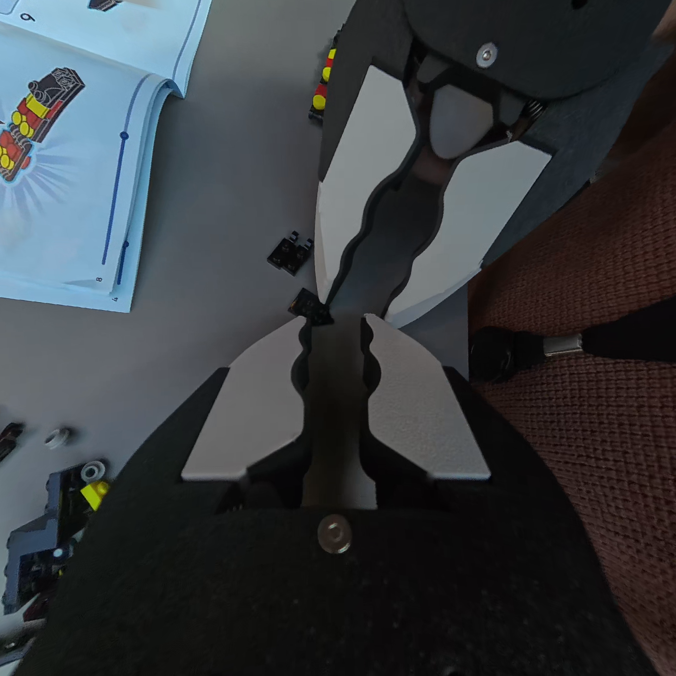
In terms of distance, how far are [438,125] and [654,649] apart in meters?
0.220

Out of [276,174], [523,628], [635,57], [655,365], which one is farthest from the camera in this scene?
[276,174]

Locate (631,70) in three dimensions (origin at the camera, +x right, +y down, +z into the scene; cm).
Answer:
(8.4, -7.7, 8.2)

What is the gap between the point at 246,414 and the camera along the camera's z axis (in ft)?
0.250

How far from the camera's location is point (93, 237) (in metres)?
0.123

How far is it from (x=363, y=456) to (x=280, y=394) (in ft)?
0.094

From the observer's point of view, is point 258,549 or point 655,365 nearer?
point 258,549

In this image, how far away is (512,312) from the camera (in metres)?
0.164

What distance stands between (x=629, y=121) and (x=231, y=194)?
0.245m

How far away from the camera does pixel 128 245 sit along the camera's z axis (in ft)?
0.429

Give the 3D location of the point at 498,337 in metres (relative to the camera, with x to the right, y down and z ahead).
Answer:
(0.089, 0.000, 0.158)

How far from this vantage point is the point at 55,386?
118 millimetres

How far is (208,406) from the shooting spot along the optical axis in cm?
7.8

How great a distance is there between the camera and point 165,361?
130 millimetres

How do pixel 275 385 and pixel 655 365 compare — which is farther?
pixel 655 365

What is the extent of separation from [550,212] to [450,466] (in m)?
0.095

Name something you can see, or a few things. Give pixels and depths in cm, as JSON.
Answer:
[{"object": "grey table", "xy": [219, 329], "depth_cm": 13.9}, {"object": "small black wedge plate", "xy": [309, 305], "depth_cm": 15.2}, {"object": "open blue instruction booklet", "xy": [73, 164], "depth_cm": 11.9}]

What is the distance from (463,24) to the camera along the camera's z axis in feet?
0.281
